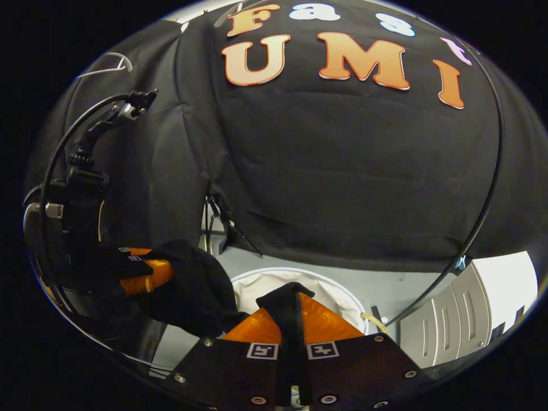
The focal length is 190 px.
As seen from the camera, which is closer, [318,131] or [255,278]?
[255,278]

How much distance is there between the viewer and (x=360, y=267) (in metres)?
0.950

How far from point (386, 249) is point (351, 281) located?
0.291 m

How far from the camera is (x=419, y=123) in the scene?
51.0cm

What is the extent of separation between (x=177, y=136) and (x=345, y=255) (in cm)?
116.6

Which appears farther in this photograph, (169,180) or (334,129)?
(169,180)

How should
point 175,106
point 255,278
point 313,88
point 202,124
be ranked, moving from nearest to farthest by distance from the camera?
point 255,278 < point 313,88 < point 175,106 < point 202,124

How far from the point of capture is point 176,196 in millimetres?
852

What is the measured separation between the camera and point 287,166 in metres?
0.825

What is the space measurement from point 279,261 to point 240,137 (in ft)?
2.712

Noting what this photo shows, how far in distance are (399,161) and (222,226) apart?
108.7cm

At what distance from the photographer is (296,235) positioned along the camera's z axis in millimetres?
1012

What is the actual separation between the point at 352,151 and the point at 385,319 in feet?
3.181

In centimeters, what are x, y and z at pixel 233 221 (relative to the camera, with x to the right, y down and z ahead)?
(-25.0, 11.1, 109.1)

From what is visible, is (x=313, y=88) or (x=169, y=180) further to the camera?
(x=169, y=180)

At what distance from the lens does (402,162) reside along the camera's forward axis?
626 millimetres

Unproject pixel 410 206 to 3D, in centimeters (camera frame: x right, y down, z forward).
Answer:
(65.3, 0.3, 70.5)

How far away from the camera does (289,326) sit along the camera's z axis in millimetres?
88

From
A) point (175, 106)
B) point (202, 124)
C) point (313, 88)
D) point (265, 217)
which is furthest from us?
point (265, 217)

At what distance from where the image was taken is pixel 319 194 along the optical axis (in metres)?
0.843

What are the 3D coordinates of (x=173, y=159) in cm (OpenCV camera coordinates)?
(-49.5, -25.6, 77.9)

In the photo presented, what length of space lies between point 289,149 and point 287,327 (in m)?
0.788

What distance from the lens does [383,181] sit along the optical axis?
0.703 meters
